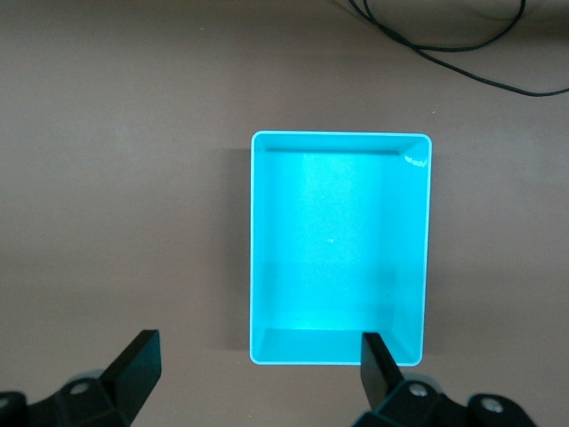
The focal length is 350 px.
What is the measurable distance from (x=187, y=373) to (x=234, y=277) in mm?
185

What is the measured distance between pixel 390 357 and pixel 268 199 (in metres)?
0.45

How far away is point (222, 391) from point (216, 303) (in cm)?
15.3

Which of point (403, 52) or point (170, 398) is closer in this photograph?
point (403, 52)

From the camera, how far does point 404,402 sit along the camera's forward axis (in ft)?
0.32

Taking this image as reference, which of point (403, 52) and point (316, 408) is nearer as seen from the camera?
point (403, 52)

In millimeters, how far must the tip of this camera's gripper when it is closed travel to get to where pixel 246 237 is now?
405

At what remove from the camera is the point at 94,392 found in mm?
105

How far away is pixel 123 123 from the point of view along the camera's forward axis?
553mm

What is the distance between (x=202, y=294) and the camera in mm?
570

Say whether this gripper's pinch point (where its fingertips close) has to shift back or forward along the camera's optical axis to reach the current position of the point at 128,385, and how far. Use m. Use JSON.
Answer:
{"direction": "back", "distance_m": 0.044}

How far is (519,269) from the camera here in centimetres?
56.8

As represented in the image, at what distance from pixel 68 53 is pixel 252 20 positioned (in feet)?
0.98

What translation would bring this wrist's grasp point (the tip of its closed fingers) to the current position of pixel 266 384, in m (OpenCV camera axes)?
(-0.024, 0.228, 0.416)

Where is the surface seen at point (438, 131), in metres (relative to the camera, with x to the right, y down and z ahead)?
(0.246, -0.136, 0.554)

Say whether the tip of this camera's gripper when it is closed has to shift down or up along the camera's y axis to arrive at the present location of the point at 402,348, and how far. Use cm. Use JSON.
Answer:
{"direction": "down", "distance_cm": 13.9}

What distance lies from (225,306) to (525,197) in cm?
52.8

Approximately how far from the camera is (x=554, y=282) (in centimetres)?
56.9

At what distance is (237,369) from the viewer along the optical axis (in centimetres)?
57.8

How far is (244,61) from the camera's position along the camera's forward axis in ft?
1.79

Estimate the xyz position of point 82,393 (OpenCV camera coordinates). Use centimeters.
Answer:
(-6.2, 5.4, 10.3)

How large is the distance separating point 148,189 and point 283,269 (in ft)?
0.84

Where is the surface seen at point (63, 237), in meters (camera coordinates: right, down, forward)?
(-0.369, 0.037, 0.564)

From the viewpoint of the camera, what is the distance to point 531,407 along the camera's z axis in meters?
0.58
